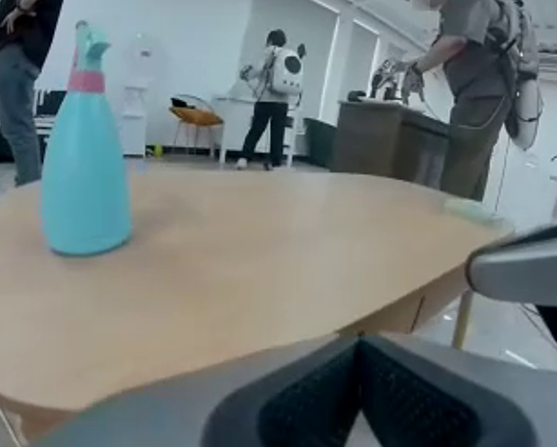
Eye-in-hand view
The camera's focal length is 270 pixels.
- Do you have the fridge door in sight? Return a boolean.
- false
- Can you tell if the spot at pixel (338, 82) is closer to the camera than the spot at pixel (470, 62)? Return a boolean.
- false
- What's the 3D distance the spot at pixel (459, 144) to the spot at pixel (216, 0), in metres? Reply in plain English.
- I get 3.20m.
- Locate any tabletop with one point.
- (225, 264)
